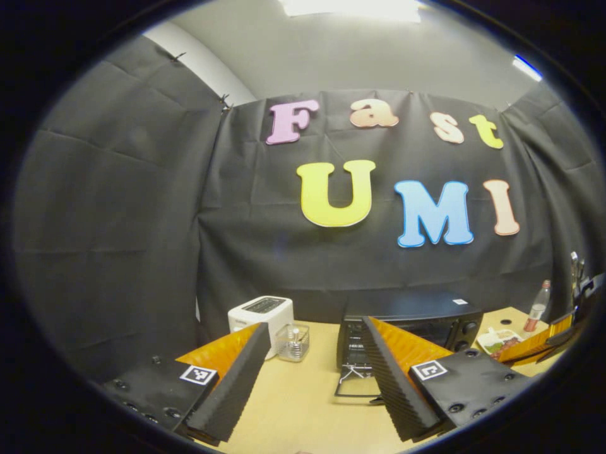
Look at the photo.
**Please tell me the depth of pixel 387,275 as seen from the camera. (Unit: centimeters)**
76.3

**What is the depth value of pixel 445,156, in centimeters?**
78.2

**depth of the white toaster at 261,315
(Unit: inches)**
19.7

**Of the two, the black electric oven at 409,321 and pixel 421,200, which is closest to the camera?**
black electric oven at 409,321

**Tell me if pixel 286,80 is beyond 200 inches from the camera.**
no

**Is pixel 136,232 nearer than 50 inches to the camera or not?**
yes

